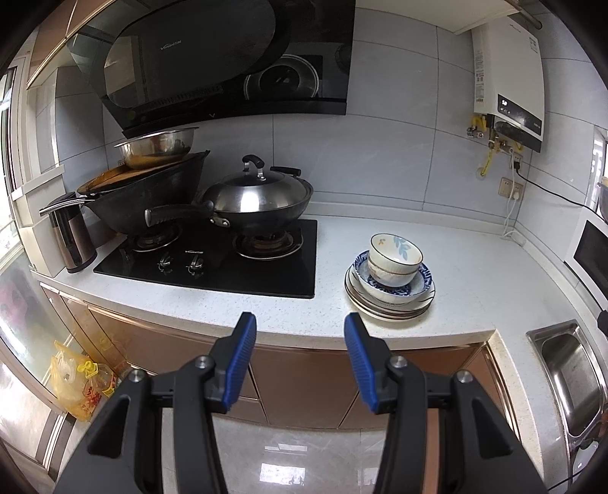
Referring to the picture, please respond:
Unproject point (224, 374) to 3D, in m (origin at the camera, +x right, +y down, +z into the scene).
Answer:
(-0.027, 0.042, 0.073)

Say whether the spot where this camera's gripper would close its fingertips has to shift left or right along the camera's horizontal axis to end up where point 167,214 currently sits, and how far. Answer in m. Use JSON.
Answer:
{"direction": "left", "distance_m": 0.229}

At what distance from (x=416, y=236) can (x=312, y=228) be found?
36.3 centimetres

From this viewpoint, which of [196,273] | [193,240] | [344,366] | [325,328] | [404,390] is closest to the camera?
[404,390]

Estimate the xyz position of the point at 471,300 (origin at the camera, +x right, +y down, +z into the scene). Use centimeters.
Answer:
(42.8, 11.3, 47.0)

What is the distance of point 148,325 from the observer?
0.460 m

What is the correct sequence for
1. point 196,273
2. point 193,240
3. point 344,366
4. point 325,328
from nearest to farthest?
point 325,328, point 344,366, point 196,273, point 193,240

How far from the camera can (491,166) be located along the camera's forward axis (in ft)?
2.234

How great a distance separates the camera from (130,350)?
22.59 inches

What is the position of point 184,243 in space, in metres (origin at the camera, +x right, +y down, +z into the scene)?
(-0.363, -0.039, 0.666)

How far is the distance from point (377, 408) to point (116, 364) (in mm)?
1150

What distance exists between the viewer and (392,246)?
0.490 m

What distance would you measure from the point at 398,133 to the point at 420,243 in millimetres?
389

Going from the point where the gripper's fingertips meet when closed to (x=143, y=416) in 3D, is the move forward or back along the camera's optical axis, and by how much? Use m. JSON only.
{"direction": "back", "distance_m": 0.083}

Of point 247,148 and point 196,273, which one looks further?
point 247,148

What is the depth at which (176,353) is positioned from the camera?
51.0 centimetres

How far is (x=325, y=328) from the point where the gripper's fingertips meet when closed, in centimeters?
30.8

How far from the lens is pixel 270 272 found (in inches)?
21.89

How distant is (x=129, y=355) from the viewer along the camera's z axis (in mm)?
600

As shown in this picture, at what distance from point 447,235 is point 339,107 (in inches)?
23.63

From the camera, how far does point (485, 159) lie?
671mm

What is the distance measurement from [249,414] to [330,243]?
73.0 centimetres

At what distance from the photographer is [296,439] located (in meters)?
0.813

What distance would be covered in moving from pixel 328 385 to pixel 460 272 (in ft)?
1.598

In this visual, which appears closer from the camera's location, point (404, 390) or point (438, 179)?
point (404, 390)

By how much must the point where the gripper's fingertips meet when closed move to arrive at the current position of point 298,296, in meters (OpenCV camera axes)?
(-0.007, 0.051, 0.357)

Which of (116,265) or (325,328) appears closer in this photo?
(325,328)
